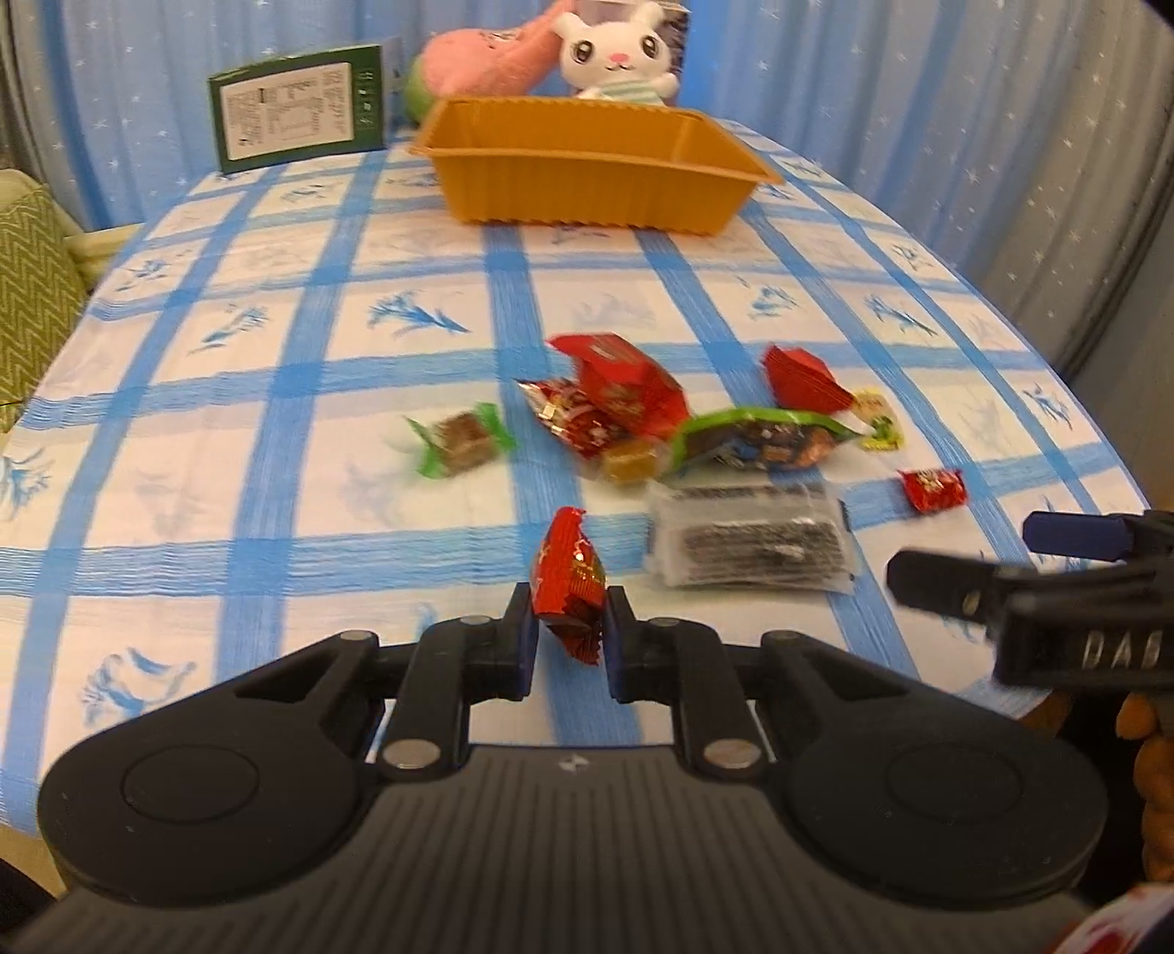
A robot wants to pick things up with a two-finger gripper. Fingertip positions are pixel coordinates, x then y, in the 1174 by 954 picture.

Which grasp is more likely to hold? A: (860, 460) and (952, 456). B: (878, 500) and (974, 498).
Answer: B

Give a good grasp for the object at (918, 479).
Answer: [[918, 467], [940, 536]]

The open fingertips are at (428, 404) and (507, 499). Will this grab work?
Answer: Yes

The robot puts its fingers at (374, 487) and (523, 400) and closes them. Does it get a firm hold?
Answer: No

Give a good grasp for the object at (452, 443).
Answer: [[447, 415], [479, 481]]

